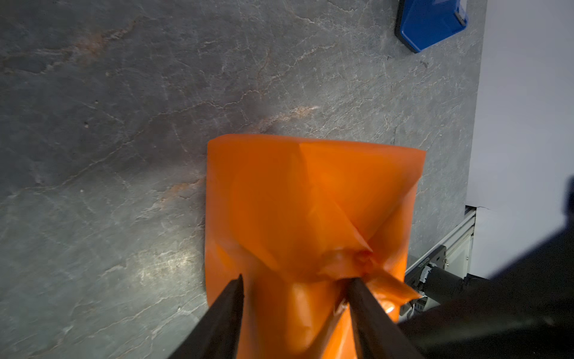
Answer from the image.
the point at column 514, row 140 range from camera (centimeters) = 47.5
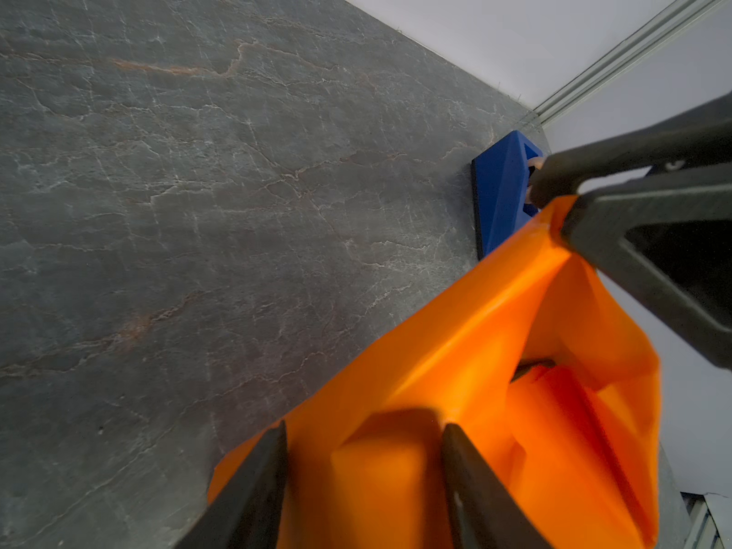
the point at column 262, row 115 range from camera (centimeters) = 25.4
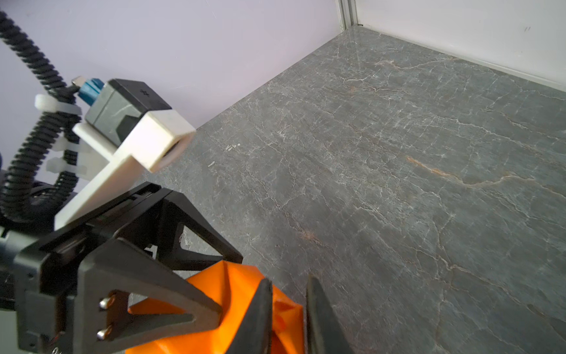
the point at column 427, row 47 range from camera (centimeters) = 40.2
